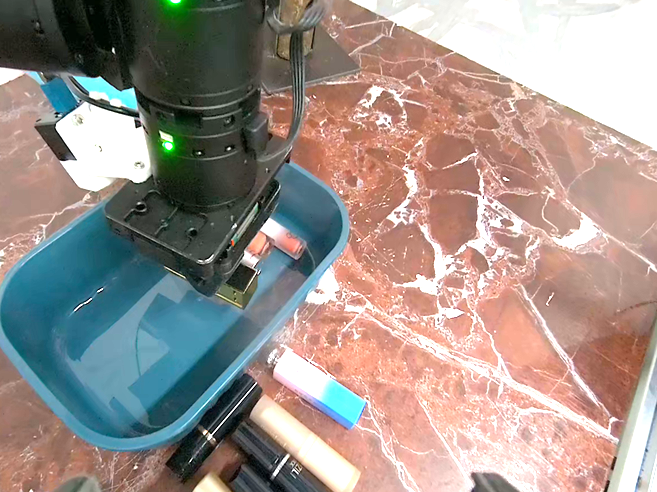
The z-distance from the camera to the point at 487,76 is 61.2 cm.
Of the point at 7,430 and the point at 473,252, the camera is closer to the point at 7,430.
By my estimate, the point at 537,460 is 29.7 cm from the camera.
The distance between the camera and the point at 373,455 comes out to 27.6 cm.
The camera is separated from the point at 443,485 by 27.3 cm.
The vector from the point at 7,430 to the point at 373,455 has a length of 26.4 cm.
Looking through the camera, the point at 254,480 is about 23.5 cm away.
